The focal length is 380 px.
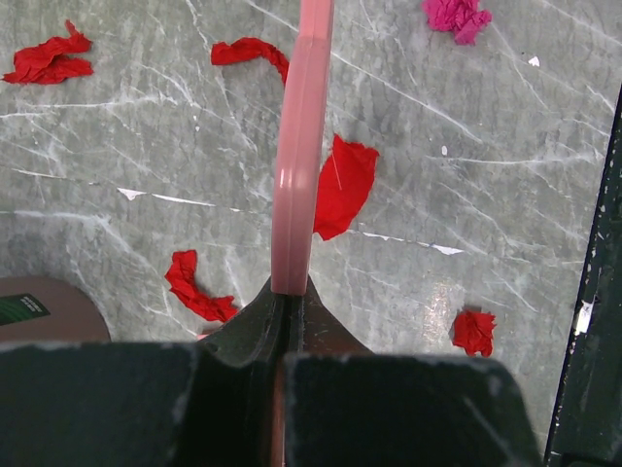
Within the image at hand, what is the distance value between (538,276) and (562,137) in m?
0.121

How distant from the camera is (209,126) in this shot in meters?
0.356

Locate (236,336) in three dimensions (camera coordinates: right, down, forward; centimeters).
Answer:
(-1.6, 2.2, 8.5)

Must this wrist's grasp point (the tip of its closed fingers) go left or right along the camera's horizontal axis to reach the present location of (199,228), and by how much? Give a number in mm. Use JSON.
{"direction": "left", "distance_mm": 98}

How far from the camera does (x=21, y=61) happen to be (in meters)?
0.357

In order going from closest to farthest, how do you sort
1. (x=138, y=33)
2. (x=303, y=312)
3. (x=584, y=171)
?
(x=303, y=312) → (x=584, y=171) → (x=138, y=33)

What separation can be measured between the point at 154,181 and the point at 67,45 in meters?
0.148

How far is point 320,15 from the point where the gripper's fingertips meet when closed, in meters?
0.091

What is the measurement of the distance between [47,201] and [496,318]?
0.440 m

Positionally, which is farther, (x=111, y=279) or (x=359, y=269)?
(x=111, y=279)

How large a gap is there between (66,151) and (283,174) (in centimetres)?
36.3

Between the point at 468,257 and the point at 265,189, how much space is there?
7.53 inches

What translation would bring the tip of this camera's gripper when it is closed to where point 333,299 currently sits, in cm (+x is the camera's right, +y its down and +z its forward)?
(2.8, 4.0, 19.7)

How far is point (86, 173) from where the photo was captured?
37.0 cm

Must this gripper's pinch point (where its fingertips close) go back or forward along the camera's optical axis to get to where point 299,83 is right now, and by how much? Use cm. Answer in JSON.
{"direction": "back", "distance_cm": 4.7}

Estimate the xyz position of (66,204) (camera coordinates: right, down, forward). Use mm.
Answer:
(-240, -31, 373)

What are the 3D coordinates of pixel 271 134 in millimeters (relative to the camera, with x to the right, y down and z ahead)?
(-35, -93, 350)

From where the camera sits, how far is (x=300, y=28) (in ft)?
0.340

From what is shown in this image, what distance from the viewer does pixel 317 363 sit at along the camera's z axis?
0.110ft

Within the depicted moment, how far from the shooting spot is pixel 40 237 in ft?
1.233

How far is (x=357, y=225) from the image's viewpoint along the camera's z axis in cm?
34.3

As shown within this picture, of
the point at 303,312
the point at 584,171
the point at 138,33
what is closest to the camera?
the point at 303,312

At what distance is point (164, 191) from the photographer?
1.187 feet

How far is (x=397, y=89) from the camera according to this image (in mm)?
338

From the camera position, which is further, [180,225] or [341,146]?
[180,225]

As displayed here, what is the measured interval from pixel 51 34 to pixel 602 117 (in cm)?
51.5
